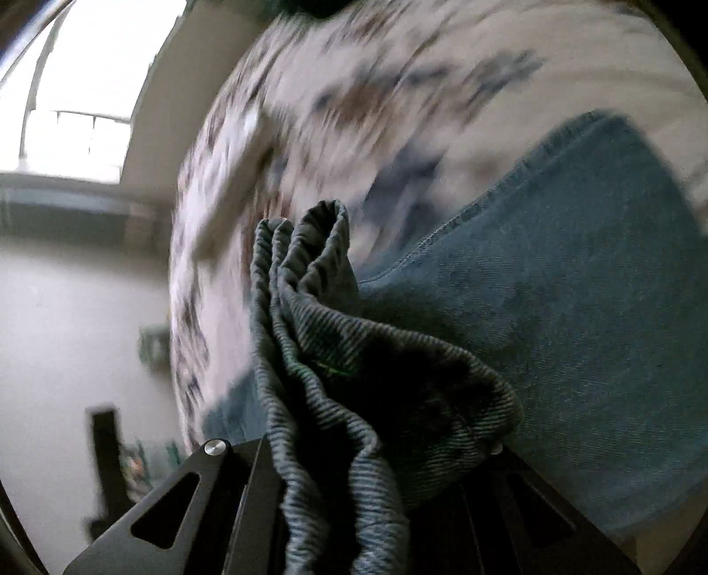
Q1. Distance of pixel (x=149, y=274) from the lens? I need it in cm. Leave out the unit.
A1. 165

Q2. Does pixel (x=176, y=481) appear deeper in the image than pixel (x=132, y=186)? True or false?
A2. False.

Q3. Can you tell how far pixel (x=147, y=165) is from the camera? I need it in cm. Leave out the unit.
A3. 134

Q4. What is the depth value of pixel (x=123, y=289)? I need it in cm. Leave out the unit.
A4. 145

